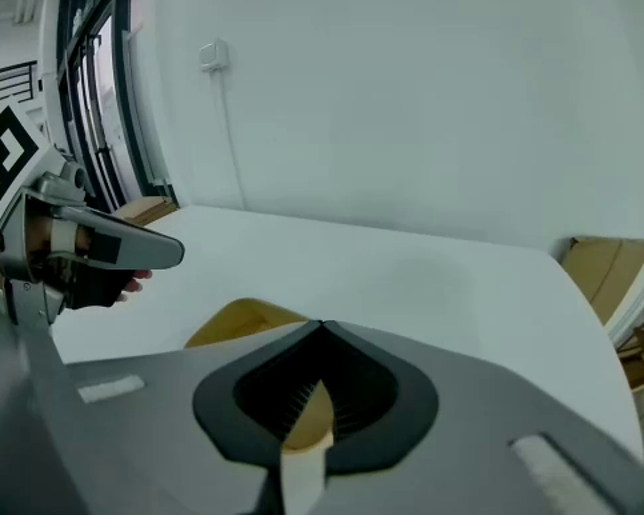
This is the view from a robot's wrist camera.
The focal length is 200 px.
Q: What distance separates the container at (244, 318) from the camera (cm)? Just the number.
A: 24.0
Q: How far do you reckon the container at (244, 318) is from the spot at pixel (442, 247) (cm)? Just the number.
A: 35.6
Q: What depth would a depth sensor at the camera report for the spot at pixel (371, 295) (cm)? Just the number.
A: 29.1
Q: Depth estimate for the spot at pixel (442, 247), please. Answer in cm. Just the number.
A: 35.4
Q: Nearer to camera: the spot at pixel (243, 312), or the spot at pixel (268, 184)?
A: spot at pixel (243, 312)
Q: please estimate depth for the spot at pixel (382, 212)
Answer in cm. Just the number.
A: 51.6
Q: How far from the camera would you say the spot at pixel (426, 335) is (cm)? Just the number.
A: 22.6
